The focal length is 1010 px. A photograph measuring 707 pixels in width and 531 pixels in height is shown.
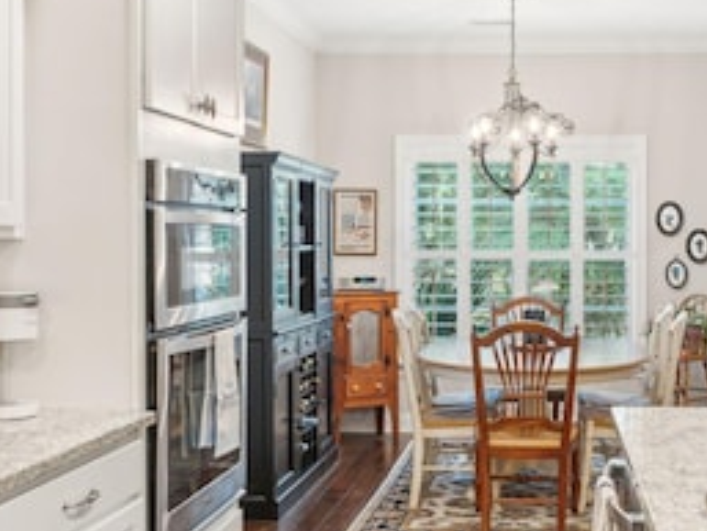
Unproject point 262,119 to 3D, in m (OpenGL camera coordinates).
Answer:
(-0.47, 0.79, -5.64)

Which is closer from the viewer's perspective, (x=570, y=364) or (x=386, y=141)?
(x=570, y=364)

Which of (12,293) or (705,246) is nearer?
(12,293)

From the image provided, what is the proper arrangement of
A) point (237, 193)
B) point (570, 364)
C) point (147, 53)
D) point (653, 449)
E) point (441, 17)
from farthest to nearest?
point (441, 17) → point (570, 364) → point (237, 193) → point (147, 53) → point (653, 449)

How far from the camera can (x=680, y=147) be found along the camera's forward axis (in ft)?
21.8

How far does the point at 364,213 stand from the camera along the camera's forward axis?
23.0ft

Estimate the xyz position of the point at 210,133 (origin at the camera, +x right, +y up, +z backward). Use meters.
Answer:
(-0.42, 0.41, -3.23)

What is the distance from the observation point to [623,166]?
6.74 m

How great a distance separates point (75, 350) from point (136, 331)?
17 cm

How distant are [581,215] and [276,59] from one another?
7.53ft

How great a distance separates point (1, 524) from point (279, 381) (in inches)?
118

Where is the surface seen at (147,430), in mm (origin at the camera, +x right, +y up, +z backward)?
(-510, -419, -2746)

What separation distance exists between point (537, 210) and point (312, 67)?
1811mm

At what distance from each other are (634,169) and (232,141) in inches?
158

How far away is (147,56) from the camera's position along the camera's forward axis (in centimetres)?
272

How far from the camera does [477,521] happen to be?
4691mm

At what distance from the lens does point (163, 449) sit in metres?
2.79

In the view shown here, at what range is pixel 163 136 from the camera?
2.85 m

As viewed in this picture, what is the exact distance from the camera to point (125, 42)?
8.84 ft

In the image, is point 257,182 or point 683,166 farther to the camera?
point 683,166

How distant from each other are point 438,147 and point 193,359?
13.8 feet

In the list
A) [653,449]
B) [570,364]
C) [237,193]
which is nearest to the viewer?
[653,449]

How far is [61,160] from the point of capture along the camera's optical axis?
274 centimetres
